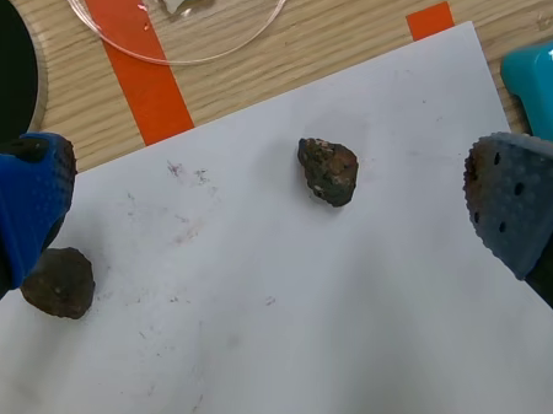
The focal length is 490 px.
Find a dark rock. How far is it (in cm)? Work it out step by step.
Location: (331, 166)
Endpoints: (322, 198), (330, 142)
Span in pixels = sqrt((330 - 322)^2 + (198 - 142)^2) = 57 px
True span ≈ 2.1 cm
Distance = focal length * true span / span in pixels = 490 * 2.1 / 57 = 18.1 cm
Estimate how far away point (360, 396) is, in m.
0.19
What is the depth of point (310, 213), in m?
0.19
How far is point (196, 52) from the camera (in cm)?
18.4
